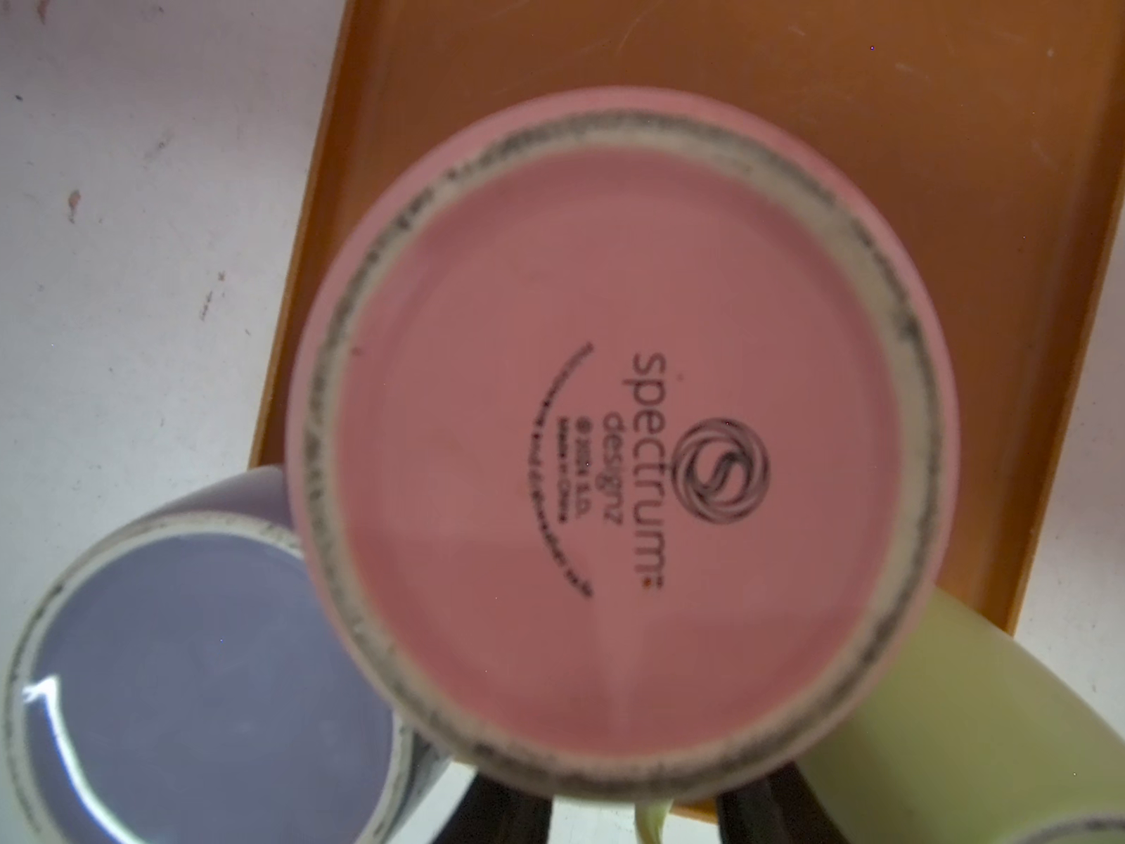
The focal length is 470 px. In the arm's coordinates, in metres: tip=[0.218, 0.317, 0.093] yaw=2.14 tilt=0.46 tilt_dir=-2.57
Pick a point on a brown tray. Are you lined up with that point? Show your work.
Brown tray: pixel (974, 107)
Spot straight below the gripper: (621, 563)
Offset right in the picture ≈ 0.129 m
Offset up in the picture ≈ 0.155 m
Picture right, in the arm's axes = (cos(yaw), sin(yaw)) = (cos(2.14), sin(2.14)) = (-0.539, 0.842)
Picture up, in the arm's axes = (-sin(yaw), cos(yaw)) = (-0.842, -0.539)
Move = offset right × picture right + offset up × picture up = 0.129 × (-0.539, 0.842) + 0.155 × (-0.842, -0.539) = (-0.200, 0.025) m
New position = tip + move = (0.218, 0.317) + (-0.200, 0.025) = (0.018, 0.342) m
Distance to move = √((-0.200)² + 0.025²) = 0.202 m
Lined up (within 0.02 m)? 0.202 ≥ 0.02, so no
